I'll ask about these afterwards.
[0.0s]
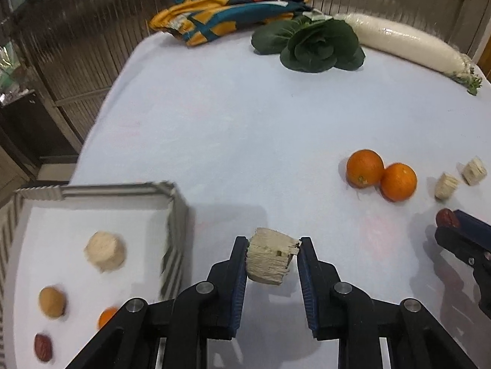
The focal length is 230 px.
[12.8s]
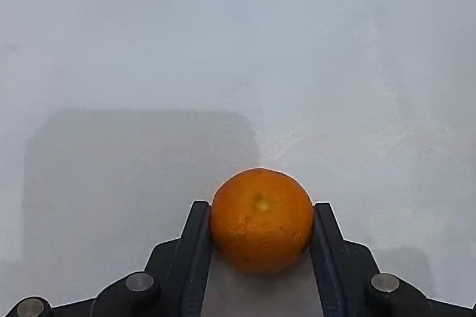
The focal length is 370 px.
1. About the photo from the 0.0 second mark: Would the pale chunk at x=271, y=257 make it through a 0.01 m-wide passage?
No.
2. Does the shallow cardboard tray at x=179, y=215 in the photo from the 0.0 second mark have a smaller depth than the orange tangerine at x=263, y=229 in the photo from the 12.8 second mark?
No.
